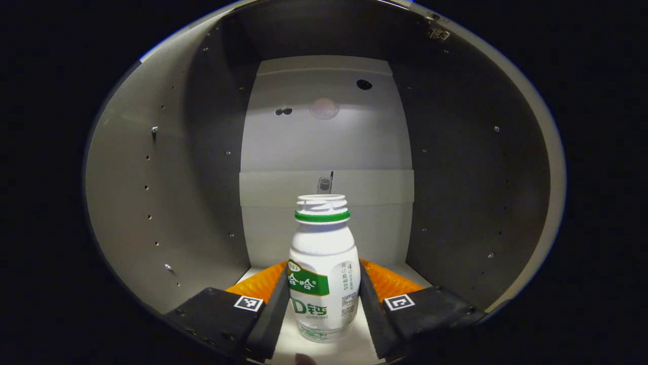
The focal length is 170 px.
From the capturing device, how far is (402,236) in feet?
0.92

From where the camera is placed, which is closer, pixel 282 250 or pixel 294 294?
pixel 294 294

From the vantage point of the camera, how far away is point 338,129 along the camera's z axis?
28.4 cm

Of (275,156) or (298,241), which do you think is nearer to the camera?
(298,241)

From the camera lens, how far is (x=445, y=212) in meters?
0.18

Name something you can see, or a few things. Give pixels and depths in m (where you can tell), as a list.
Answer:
- bottle [323,268]: 0.090 m
- white cabinet floor [324,350]

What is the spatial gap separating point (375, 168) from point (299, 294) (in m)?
0.25

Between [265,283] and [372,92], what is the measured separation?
39.6 cm

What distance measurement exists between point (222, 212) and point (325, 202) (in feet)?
0.70

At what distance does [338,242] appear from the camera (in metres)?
0.10

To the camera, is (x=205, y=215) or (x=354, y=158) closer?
(x=205, y=215)

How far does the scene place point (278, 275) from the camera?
108 mm

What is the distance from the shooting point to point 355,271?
0.10 meters

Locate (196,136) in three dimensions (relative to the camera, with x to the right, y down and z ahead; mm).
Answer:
(-169, -72, 159)

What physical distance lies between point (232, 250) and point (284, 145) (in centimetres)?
24.2

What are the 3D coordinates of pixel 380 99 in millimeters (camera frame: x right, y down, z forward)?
(124, -206, 289)

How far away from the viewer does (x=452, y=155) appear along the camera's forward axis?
0.17 metres

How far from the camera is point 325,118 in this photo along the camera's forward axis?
285mm
